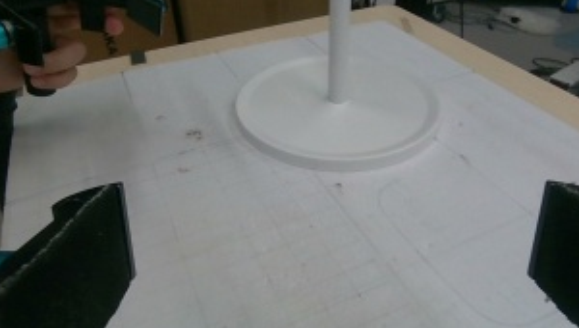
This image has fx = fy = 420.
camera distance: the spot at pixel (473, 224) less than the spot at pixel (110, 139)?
yes
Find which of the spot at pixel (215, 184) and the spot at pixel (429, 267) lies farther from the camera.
spot at pixel (215, 184)
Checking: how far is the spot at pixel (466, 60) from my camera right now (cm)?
57
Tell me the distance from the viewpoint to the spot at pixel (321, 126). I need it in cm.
40
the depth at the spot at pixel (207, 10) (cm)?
186
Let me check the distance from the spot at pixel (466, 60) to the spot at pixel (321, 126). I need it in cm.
29
